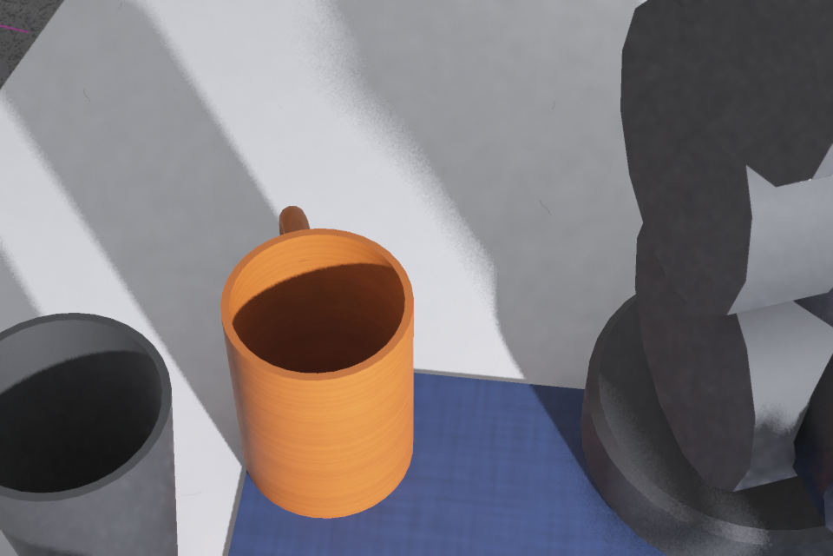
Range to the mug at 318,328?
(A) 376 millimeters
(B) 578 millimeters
B
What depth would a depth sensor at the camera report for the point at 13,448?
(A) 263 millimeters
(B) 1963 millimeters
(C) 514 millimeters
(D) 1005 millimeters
C
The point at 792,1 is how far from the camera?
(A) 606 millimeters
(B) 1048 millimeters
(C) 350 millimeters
C
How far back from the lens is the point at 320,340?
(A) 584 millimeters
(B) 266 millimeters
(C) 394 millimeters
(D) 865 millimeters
A
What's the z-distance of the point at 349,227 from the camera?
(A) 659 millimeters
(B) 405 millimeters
A
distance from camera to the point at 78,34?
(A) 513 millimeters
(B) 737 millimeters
B
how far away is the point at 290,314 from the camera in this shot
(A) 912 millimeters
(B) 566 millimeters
B
